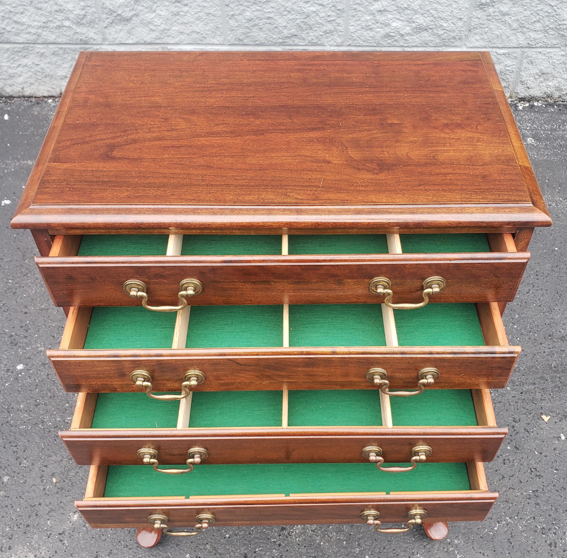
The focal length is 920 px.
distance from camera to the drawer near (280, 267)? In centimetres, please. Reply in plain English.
In this image, the depth of the drawer near (280, 267) is roughly 105.4 centimetres.
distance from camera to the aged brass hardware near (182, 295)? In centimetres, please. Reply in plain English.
In this image, the depth of the aged brass hardware near (182, 295) is roughly 107.5 centimetres.
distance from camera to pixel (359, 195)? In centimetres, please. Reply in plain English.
In this image, the depth of pixel (359, 195) is roughly 107.4 centimetres.
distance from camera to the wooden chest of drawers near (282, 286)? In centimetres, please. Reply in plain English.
In this image, the depth of the wooden chest of drawers near (282, 286) is roughly 108.6 centimetres.
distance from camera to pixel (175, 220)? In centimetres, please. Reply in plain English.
In this image, the depth of pixel (175, 220) is roughly 105.0 centimetres.
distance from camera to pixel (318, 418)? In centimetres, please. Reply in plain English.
In this image, the depth of pixel (318, 418) is roughly 118.4 centimetres.
